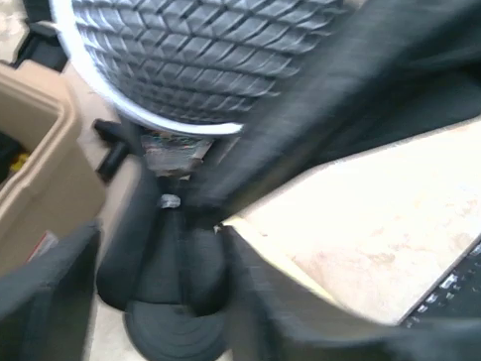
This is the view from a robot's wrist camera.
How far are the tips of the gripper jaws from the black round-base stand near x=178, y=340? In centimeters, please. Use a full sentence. Measured from the fingertips, the black round-base stand near x=178, y=340 is 27.0cm away.
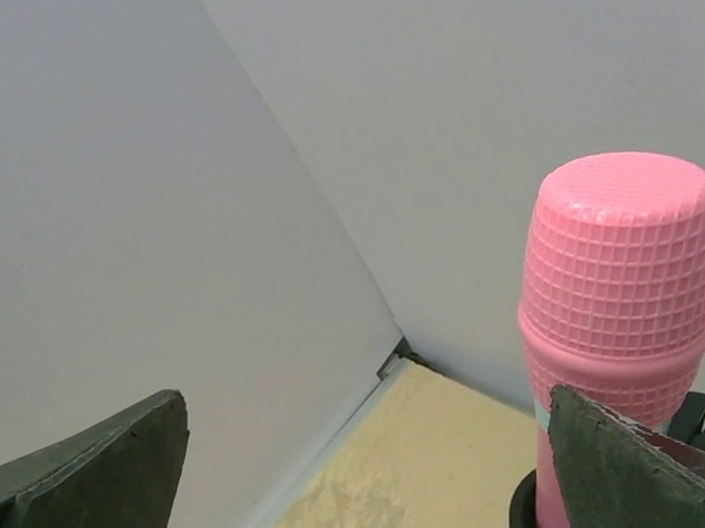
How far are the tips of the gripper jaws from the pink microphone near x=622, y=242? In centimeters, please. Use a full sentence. Measured from the fingertips, the pink microphone near x=622, y=242 is 7.4cm away.
